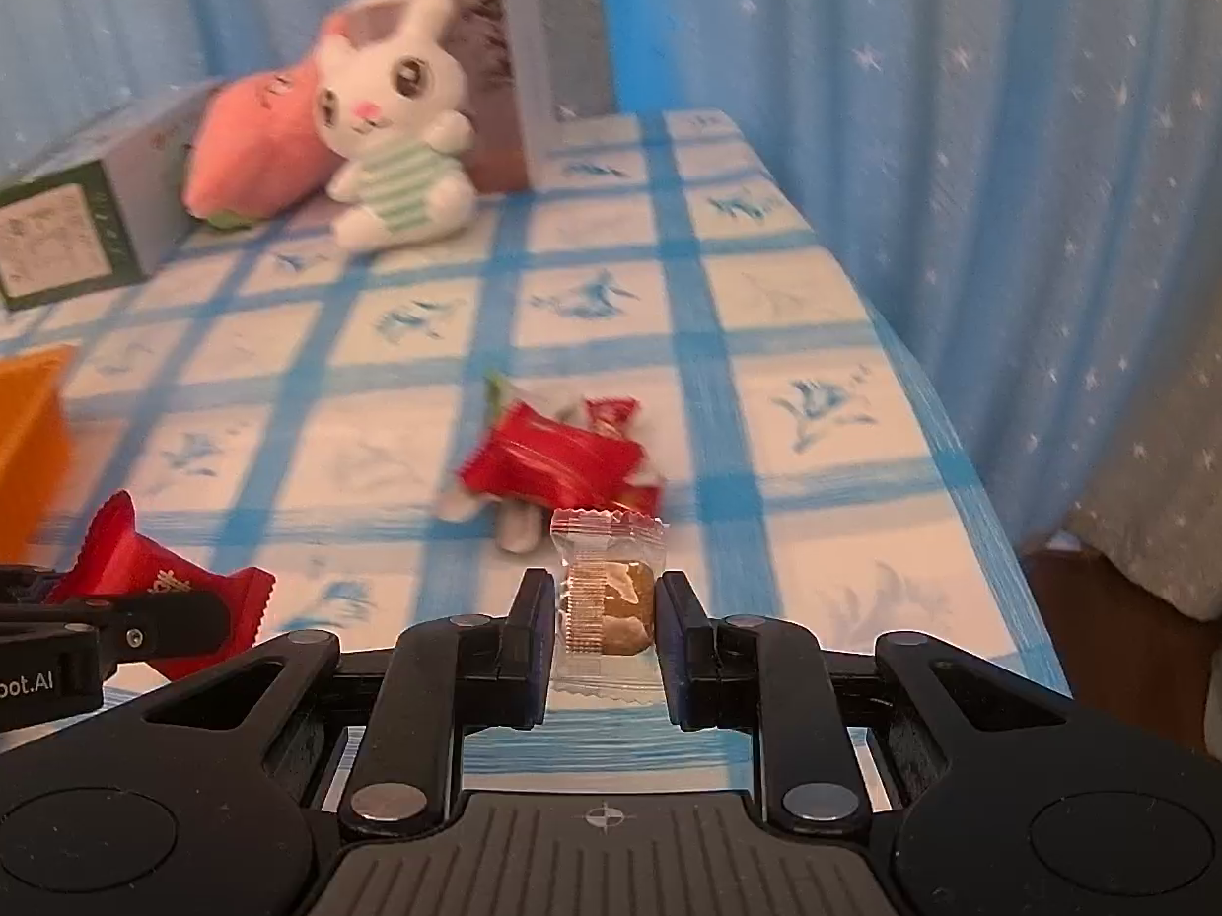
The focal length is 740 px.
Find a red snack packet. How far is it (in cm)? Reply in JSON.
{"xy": [537, 458], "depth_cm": 30.2}
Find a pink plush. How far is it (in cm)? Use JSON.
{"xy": [257, 156], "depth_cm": 56.8}
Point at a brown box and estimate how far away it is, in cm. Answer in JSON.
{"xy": [498, 35], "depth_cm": 51.7}
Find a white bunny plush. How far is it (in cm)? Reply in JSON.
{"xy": [389, 98], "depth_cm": 47.8}
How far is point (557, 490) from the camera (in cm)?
29.7
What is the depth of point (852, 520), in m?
0.309
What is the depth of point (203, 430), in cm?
40.5
